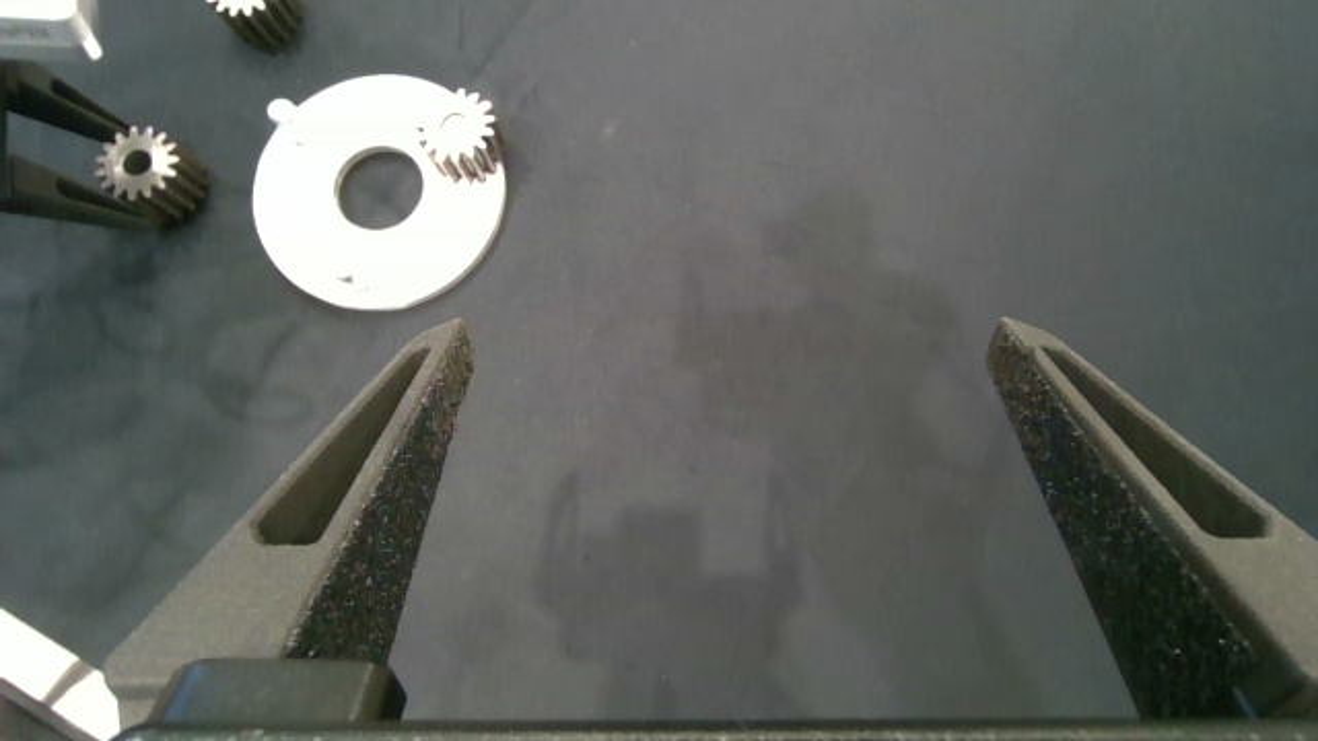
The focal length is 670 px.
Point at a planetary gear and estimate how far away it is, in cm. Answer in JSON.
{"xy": [149, 173], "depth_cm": 34.9}
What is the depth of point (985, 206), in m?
0.378
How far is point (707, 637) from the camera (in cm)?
33.5
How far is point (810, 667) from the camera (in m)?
0.333
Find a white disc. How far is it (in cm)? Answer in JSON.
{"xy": [367, 268], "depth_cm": 35.9}
